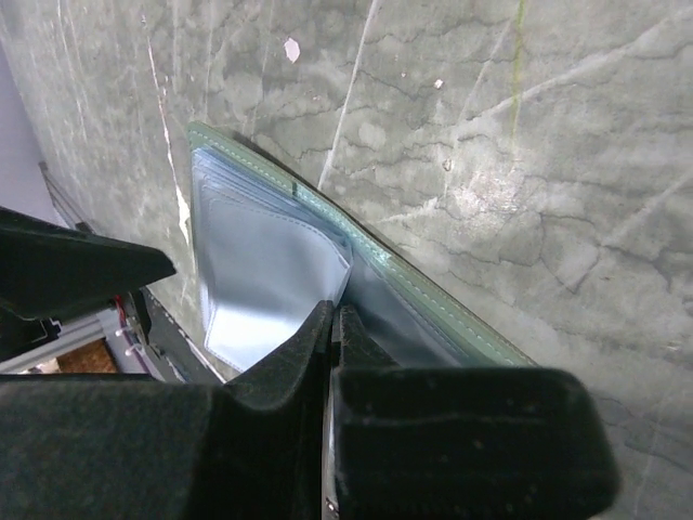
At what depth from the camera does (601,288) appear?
0.277 ft

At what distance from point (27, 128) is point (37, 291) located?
22.75 inches

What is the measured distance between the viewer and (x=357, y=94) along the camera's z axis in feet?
0.378

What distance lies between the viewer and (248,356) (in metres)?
0.191

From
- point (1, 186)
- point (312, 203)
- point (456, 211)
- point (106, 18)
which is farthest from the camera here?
point (1, 186)

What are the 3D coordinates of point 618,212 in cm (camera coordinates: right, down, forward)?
(4.8, -0.8, 7.7)

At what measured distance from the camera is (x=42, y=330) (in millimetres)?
430

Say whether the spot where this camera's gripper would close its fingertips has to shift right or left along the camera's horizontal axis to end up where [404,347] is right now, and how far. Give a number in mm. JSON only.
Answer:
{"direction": "right", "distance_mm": 19}

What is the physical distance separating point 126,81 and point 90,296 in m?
0.135

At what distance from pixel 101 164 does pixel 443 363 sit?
1.163 ft

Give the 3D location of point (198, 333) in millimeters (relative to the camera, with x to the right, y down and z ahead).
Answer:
(-116, 57, 316)

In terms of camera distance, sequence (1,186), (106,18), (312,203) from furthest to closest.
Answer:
(1,186), (106,18), (312,203)

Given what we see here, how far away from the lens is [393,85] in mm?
105

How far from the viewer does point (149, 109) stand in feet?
0.765

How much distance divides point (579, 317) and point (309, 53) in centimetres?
10.0

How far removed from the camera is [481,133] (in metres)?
0.092

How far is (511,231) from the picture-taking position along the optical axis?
0.095 meters

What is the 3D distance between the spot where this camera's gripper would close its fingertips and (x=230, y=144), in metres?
0.072

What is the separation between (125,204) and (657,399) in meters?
0.368

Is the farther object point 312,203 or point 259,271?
point 259,271

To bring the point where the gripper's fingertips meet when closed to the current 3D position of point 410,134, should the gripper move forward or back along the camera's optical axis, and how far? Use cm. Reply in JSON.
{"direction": "back", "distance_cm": 4.3}

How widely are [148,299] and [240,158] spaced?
29.7cm

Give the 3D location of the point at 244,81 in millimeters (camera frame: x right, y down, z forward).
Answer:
(-40, -64, 154)

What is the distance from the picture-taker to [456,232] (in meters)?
0.106

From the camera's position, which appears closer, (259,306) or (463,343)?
(463,343)

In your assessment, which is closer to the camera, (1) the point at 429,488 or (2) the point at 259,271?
(1) the point at 429,488

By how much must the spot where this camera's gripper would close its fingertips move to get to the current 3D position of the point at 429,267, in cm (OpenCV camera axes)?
(2.4, -1.4, -3.2)
